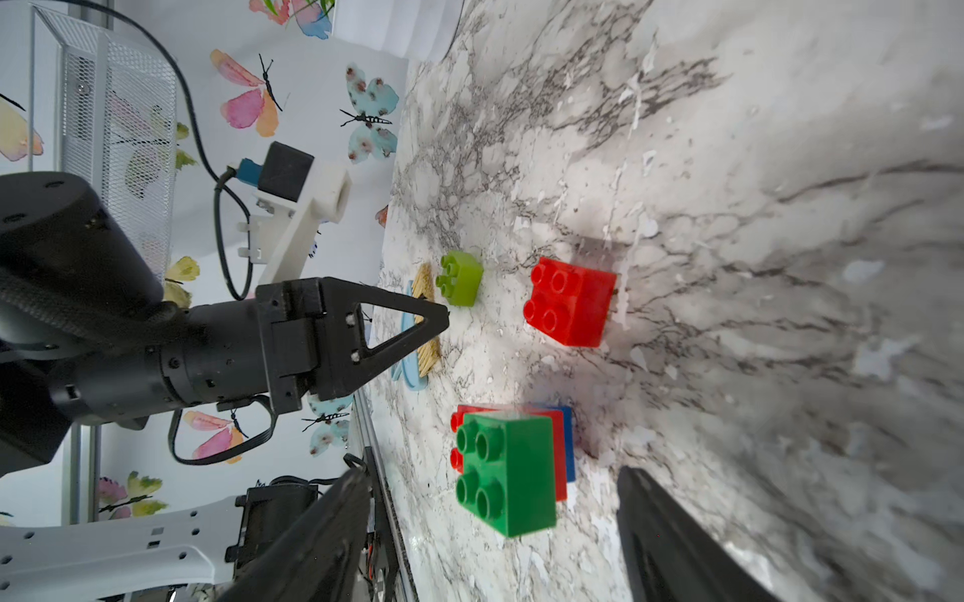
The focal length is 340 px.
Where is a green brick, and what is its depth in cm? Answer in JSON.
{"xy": [506, 481], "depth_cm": 10.5}
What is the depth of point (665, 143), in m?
0.131
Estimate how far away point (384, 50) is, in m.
0.368
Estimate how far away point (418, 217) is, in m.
0.419
